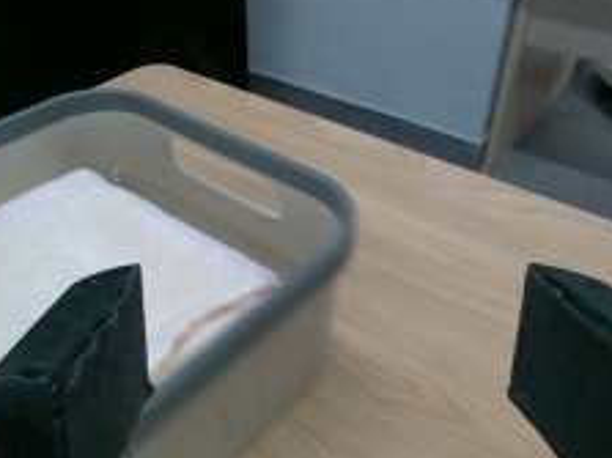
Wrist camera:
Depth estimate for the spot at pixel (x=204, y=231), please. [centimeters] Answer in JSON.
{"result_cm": 32.4}
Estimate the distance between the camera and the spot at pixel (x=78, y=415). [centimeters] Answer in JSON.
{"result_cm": 6.7}
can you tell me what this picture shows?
a slightly blurry view past two dark gripper jaws of a beige basket with a grey rim, holding what looks like a white folded cloth, on a light wooden table.
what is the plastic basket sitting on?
a light wooden table
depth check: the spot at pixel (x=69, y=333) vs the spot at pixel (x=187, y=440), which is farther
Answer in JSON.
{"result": "spot at pixel (x=187, y=440)"}
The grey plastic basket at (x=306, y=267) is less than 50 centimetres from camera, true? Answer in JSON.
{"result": true}
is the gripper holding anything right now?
no, its dark jaws are wide open with nothing held between them.
